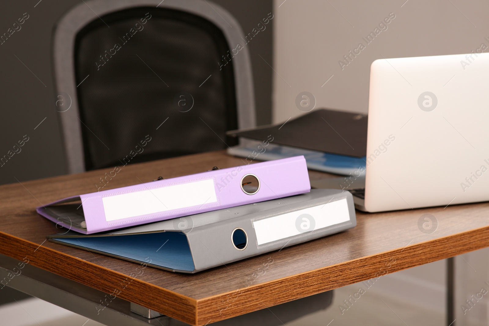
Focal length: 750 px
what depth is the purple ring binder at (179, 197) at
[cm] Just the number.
97.4
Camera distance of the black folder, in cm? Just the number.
148.2
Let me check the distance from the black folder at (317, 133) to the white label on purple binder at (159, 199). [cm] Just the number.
58.7
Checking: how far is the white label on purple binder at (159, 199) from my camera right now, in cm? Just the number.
96.5
